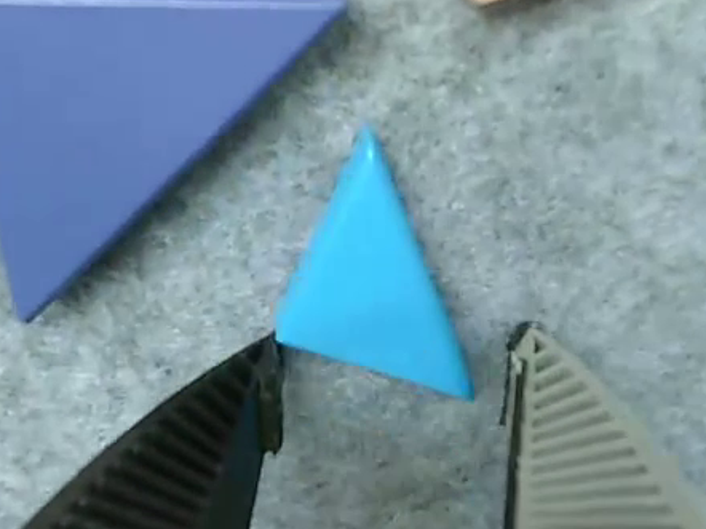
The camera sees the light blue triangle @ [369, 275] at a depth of 105 mm.
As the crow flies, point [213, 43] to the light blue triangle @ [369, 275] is 39 mm.
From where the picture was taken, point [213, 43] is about 84 mm away.
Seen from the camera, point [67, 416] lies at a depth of 125 mm.
